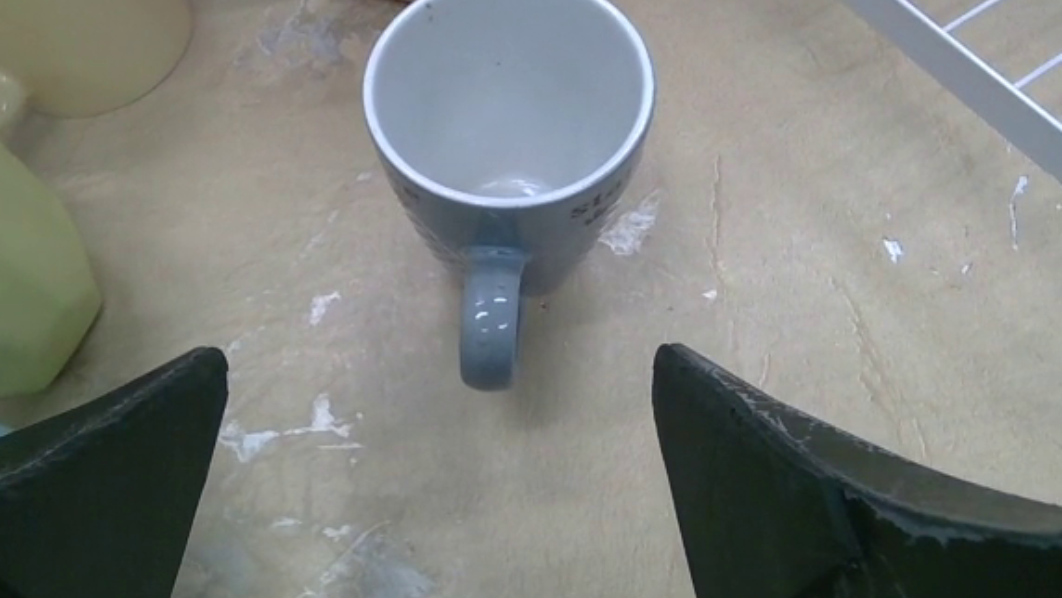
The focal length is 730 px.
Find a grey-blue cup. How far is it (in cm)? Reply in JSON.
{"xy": [511, 78], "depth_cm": 21.0}
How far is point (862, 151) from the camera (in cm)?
25.6
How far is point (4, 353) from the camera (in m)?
0.202
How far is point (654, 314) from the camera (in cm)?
23.4
